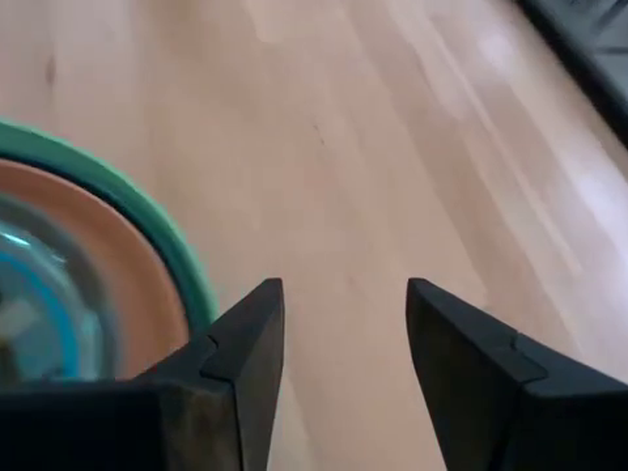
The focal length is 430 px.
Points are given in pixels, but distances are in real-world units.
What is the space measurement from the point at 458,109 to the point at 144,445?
1.235 feet

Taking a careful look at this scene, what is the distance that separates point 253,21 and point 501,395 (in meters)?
0.34

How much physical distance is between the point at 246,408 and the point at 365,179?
0.757 feet

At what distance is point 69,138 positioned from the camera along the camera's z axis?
234mm

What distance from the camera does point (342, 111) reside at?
0.32 m

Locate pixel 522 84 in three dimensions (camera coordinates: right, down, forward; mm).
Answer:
(204, -148, 418)

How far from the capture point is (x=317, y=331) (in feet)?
0.73

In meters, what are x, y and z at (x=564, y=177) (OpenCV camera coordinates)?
(0.211, -0.049, 0.362)

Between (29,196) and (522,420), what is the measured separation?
19.0 cm

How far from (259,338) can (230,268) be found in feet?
0.50

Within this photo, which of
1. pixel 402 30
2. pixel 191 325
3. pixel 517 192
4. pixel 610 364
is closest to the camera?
pixel 191 325

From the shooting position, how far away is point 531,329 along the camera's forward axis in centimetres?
26.9

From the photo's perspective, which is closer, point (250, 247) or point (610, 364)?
point (250, 247)

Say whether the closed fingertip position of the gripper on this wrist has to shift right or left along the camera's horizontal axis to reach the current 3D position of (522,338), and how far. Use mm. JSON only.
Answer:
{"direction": "right", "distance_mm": 29}

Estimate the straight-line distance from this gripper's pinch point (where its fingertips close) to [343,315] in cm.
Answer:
12.5

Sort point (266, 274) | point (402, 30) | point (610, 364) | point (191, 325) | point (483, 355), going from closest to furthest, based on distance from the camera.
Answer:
point (483, 355) < point (191, 325) < point (266, 274) < point (610, 364) < point (402, 30)

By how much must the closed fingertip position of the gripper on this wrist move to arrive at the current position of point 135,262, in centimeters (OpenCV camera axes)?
(-8.2, -0.8, 6.6)

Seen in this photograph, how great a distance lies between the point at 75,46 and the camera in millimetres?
269

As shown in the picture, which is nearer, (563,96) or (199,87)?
(199,87)

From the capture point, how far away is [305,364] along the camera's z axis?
0.21 metres

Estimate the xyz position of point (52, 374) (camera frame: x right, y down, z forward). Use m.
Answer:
(-0.102, 0.054, 0.162)

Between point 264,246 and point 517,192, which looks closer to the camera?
point 264,246

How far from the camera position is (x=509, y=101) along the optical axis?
1.297 feet

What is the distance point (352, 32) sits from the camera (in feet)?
1.23

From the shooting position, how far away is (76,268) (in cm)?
17.5

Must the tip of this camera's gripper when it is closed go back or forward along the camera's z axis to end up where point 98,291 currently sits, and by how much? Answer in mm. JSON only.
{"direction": "forward", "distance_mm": 65}

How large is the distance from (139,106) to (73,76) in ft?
0.14
